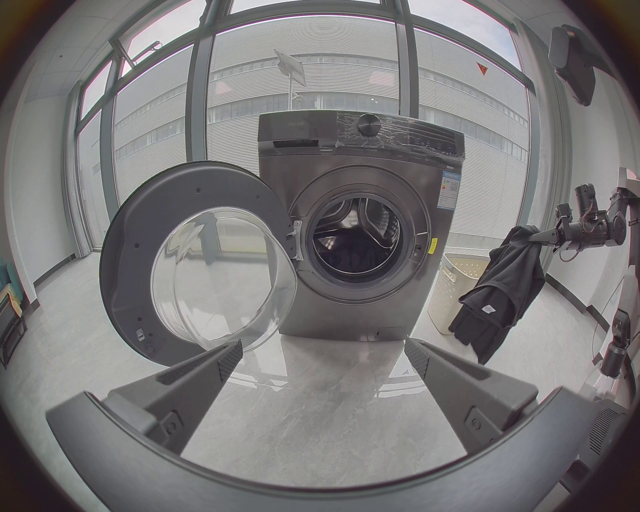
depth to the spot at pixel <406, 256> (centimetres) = 52.0
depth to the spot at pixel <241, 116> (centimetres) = 96.6
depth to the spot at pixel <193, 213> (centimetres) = 24.2
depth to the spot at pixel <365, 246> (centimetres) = 69.0
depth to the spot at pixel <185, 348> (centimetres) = 26.4
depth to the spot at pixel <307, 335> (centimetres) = 71.3
